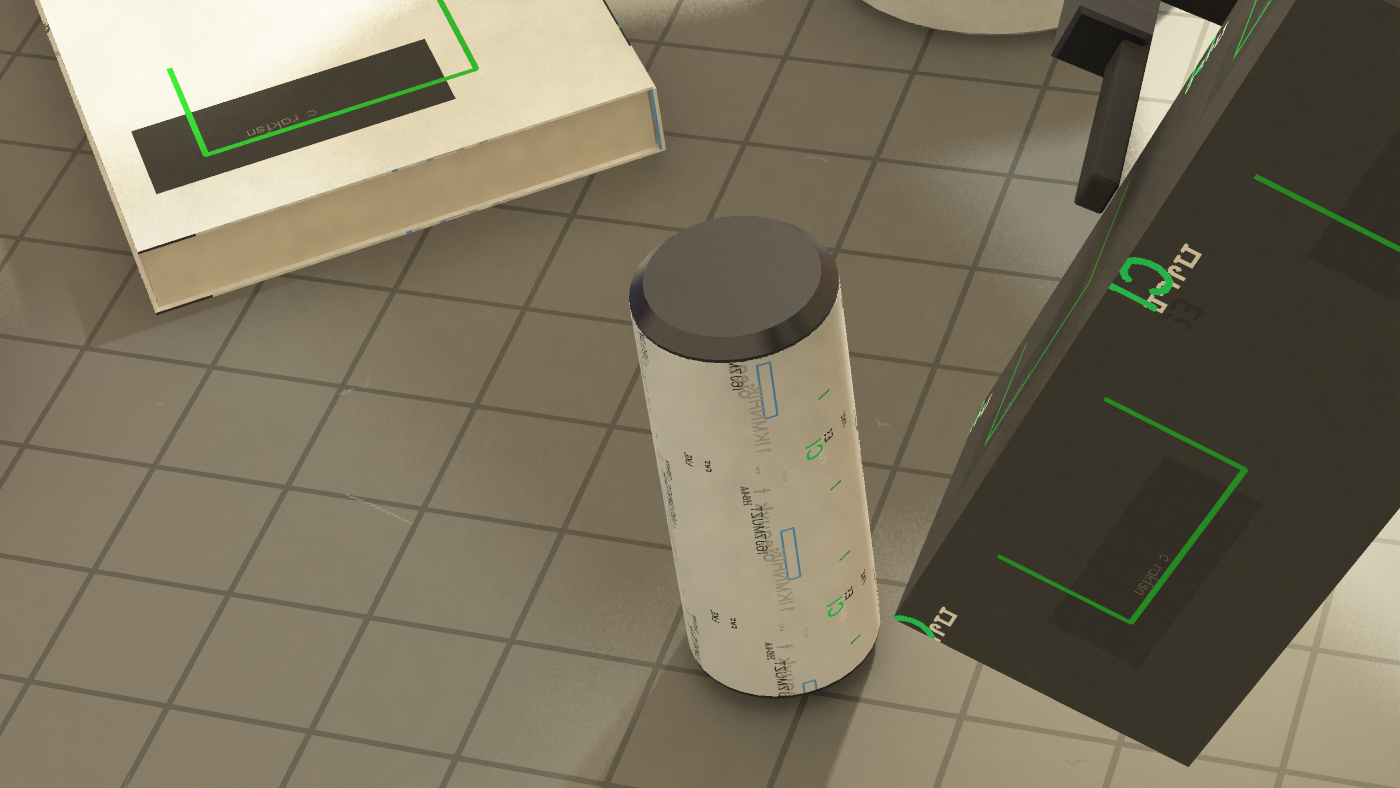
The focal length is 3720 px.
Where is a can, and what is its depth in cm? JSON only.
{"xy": [758, 453], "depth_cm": 93.7}
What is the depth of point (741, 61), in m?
1.205
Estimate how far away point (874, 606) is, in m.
1.005
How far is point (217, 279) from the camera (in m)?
1.151
